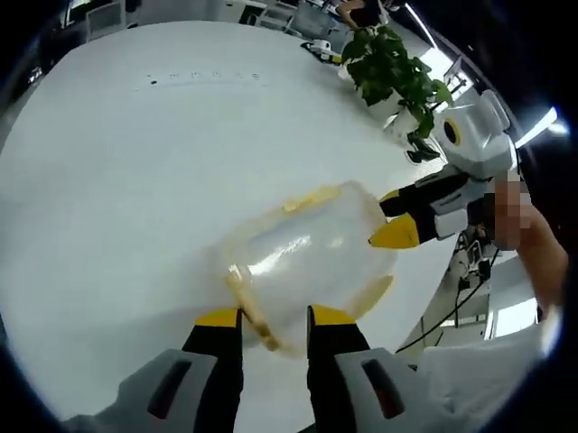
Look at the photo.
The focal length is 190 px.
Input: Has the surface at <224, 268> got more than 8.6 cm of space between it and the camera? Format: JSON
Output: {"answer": true}
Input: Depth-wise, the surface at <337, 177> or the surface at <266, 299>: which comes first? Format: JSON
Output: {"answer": "surface at <266, 299>"}
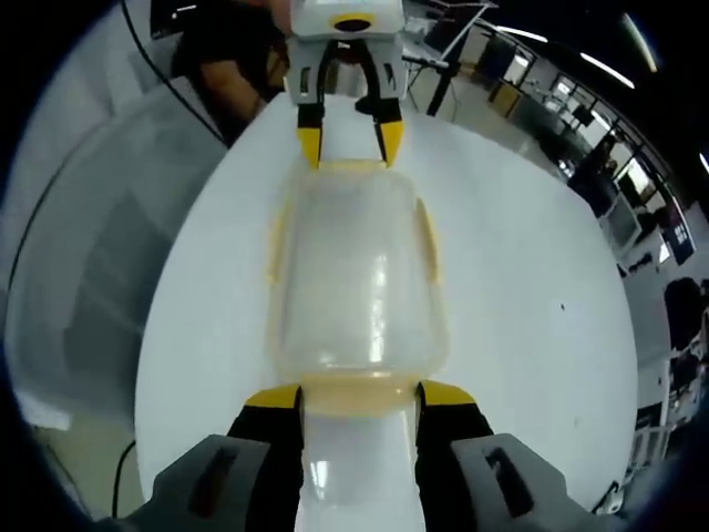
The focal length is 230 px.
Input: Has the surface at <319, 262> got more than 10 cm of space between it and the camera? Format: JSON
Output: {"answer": true}
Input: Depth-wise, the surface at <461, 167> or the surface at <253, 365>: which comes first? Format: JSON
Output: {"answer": "surface at <253, 365>"}
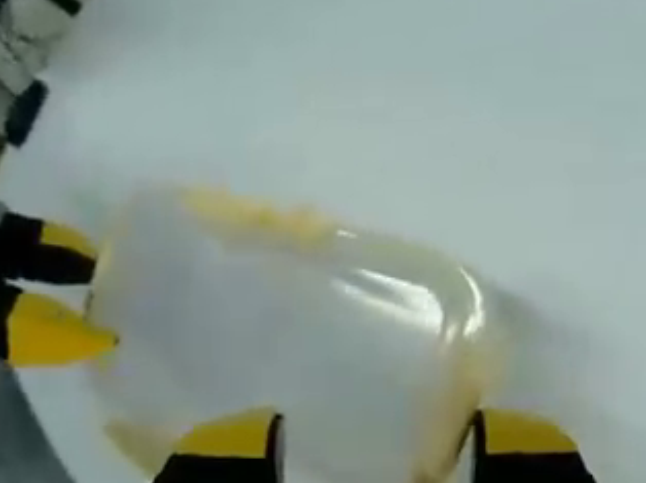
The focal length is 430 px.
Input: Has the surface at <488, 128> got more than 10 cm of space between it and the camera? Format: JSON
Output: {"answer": true}
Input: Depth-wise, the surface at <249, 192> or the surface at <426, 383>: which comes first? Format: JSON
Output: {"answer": "surface at <426, 383>"}
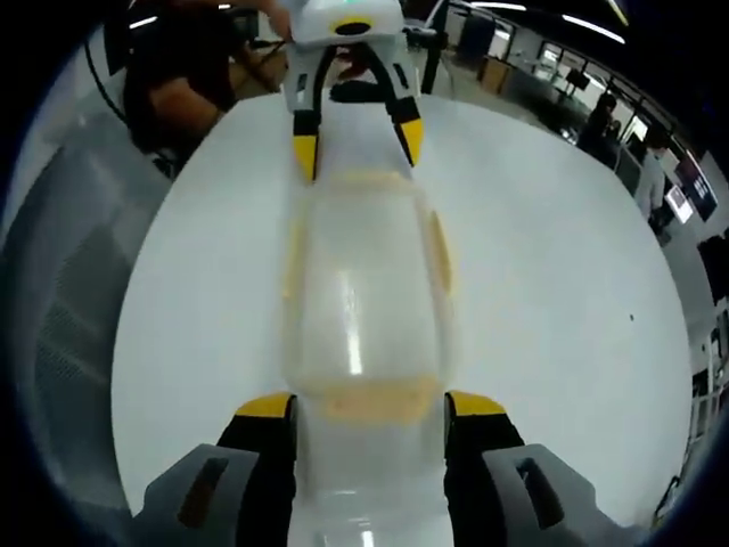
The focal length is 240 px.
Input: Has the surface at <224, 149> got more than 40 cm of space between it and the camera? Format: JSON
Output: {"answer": false}
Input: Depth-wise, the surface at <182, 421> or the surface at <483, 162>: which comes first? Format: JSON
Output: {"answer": "surface at <182, 421>"}
